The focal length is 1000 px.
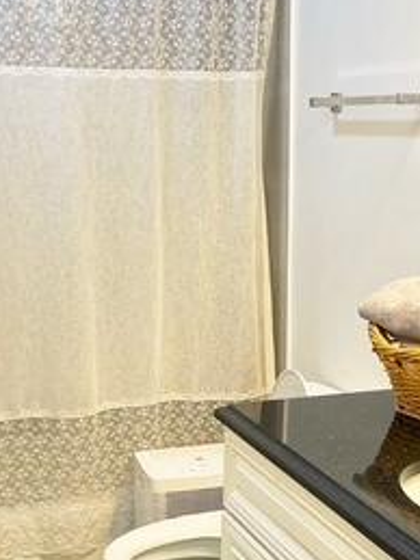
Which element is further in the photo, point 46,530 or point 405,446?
point 46,530

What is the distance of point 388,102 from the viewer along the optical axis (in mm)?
2277

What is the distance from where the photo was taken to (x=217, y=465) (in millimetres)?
2688

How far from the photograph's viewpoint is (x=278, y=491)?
1729mm

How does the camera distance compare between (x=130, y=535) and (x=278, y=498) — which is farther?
(x=130, y=535)

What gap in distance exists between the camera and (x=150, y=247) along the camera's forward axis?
272 centimetres

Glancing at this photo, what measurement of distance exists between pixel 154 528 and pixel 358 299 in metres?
0.76

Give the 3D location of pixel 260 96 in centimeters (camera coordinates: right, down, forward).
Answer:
(14, -51, 276)

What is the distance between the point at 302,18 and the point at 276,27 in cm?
10

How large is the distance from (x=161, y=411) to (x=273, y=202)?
68 centimetres

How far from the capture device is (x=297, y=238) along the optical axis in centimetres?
281

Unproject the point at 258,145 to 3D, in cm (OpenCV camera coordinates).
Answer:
(13, -37, 276)

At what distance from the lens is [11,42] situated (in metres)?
2.53

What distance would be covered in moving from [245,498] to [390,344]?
396 mm

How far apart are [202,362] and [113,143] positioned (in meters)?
0.66

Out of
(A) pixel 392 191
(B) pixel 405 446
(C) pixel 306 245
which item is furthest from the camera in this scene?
(C) pixel 306 245

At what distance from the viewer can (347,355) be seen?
2561 mm

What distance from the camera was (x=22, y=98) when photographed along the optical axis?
256cm

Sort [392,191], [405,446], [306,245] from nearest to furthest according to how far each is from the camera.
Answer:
[405,446]
[392,191]
[306,245]

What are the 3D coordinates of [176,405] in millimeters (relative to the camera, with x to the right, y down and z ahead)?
(-95, 359, 2854)

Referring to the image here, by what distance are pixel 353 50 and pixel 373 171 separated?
31 cm

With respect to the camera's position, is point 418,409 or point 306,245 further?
point 306,245

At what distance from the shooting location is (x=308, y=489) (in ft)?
5.21
